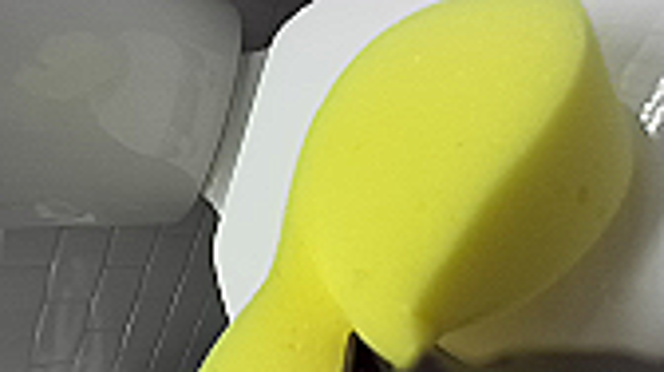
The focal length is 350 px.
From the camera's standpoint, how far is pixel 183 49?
1.316 feet

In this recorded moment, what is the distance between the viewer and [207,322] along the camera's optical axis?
83.6 centimetres

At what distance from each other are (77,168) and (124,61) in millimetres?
134

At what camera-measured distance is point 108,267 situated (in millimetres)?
647

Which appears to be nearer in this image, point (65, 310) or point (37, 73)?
point (37, 73)

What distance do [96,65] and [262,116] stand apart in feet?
0.615

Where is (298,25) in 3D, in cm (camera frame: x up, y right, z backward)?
(14.7, -2.2, -31.1)

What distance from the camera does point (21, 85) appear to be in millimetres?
334

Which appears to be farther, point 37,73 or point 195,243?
point 195,243

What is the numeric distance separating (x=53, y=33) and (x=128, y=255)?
0.442m

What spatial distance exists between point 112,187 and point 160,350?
21.33 inches

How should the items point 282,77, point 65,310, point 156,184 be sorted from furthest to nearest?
point 65,310
point 156,184
point 282,77

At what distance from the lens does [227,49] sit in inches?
16.93

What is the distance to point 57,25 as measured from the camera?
0.330m

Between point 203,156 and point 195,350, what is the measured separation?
0.617 m

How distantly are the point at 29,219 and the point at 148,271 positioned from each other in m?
0.310

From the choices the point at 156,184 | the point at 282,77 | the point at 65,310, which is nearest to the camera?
the point at 282,77

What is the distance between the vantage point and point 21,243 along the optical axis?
0.548 meters

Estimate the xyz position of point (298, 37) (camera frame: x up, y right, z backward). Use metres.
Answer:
(0.136, -0.022, -0.309)

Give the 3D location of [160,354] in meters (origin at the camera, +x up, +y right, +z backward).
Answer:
(-0.386, -0.380, -0.803)

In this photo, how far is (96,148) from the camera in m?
0.392

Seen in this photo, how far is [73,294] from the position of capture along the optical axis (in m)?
0.631
